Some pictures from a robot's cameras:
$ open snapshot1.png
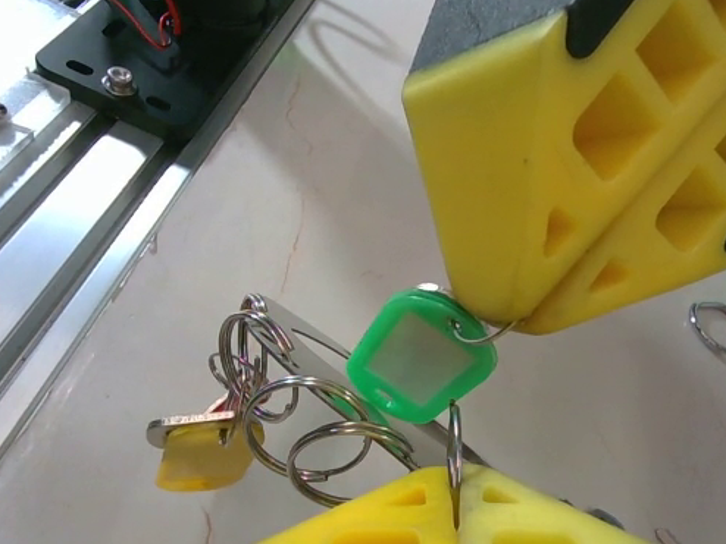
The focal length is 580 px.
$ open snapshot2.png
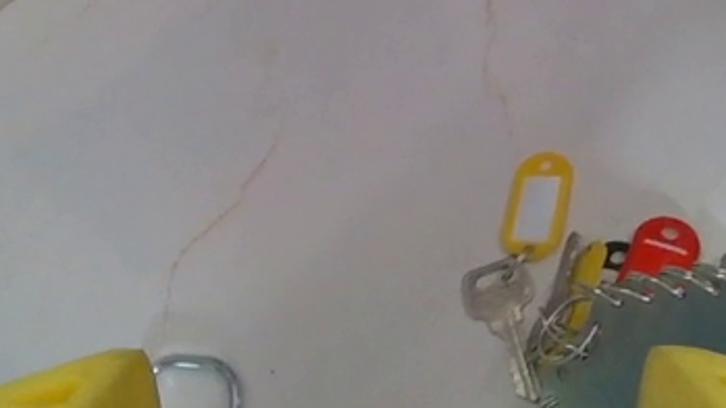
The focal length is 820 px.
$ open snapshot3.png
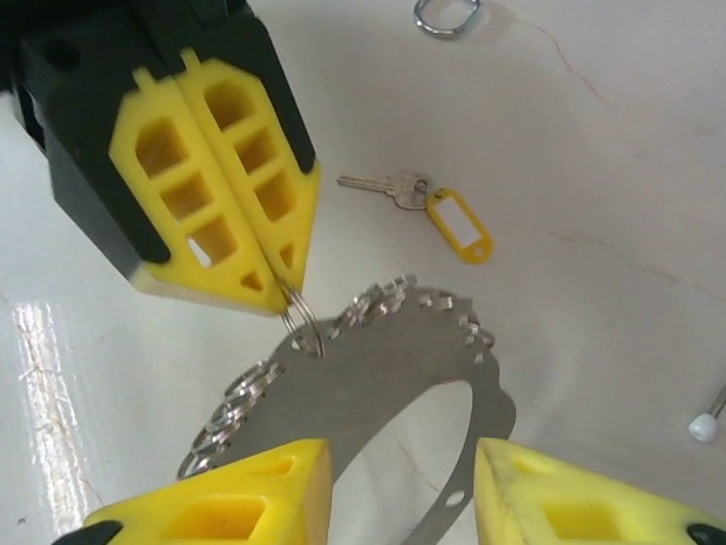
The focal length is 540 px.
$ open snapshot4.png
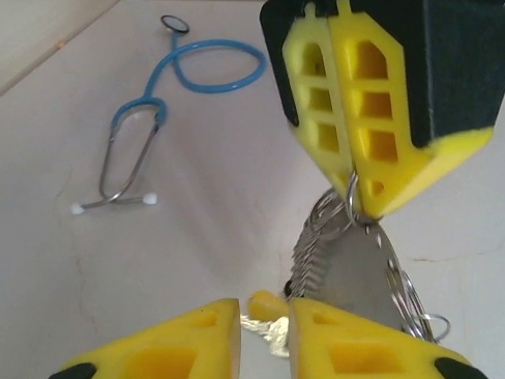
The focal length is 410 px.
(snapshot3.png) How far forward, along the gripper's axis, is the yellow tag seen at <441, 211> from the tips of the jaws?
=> 0.217 m
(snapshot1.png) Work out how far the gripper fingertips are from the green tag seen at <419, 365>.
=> 0.022 m
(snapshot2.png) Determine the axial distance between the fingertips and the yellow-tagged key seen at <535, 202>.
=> 0.192 m
